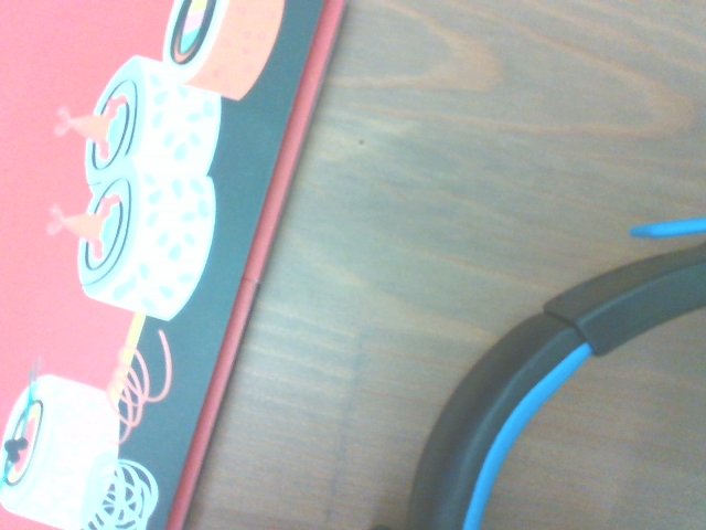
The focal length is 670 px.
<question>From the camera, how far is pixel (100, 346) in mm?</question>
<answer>About 135 mm.</answer>
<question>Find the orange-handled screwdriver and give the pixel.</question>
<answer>Not found.</answer>
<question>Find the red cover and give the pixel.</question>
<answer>(66, 222)</answer>
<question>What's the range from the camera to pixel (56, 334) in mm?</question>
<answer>About 135 mm.</answer>
